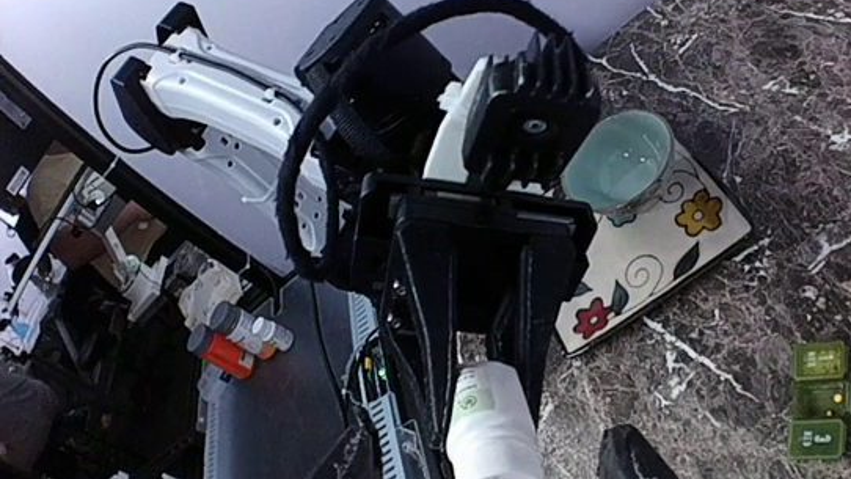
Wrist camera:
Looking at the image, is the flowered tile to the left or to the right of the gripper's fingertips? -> right
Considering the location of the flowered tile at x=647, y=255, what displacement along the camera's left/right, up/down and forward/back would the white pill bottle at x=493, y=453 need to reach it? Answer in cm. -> 14.9 cm right / 0.4 cm up / 35.3 cm forward
